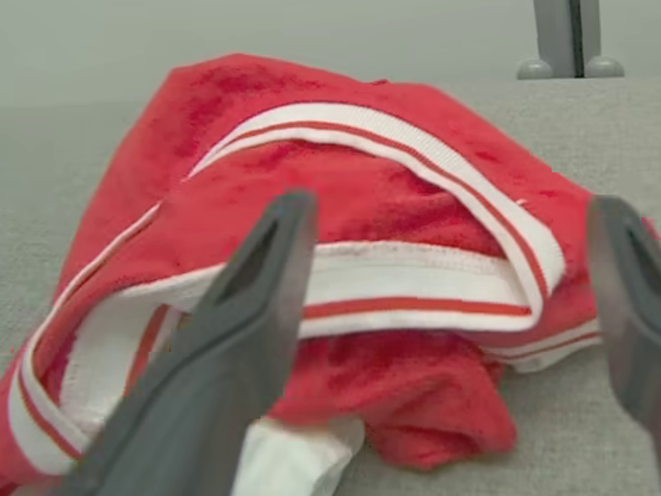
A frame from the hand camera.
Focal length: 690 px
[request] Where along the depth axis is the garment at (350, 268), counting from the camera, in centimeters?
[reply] 17.1 cm
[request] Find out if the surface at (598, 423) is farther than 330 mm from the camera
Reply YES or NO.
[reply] NO
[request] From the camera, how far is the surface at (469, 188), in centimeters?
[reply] 18.2 cm
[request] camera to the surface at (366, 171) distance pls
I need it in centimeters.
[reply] 18.1 cm
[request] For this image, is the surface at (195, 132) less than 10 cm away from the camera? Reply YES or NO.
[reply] NO
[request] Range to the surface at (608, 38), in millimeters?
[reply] 614 mm
